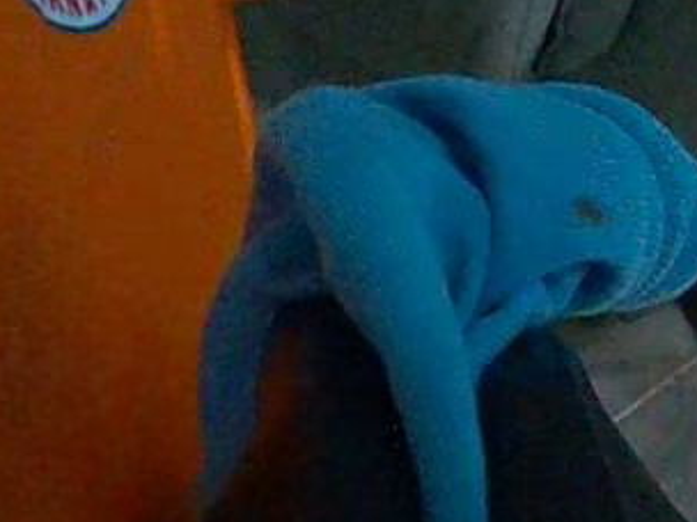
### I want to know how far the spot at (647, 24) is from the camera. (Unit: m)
Approx. 0.683 metres.

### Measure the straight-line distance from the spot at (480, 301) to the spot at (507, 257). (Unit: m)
Approx. 0.004 metres.

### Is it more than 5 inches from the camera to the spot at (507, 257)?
No.

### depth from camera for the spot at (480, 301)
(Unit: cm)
Approx. 7.7 centimetres.

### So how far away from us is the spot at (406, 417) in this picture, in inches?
Approx. 2.5 inches.

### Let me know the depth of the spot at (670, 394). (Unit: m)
Approx. 0.911 metres.

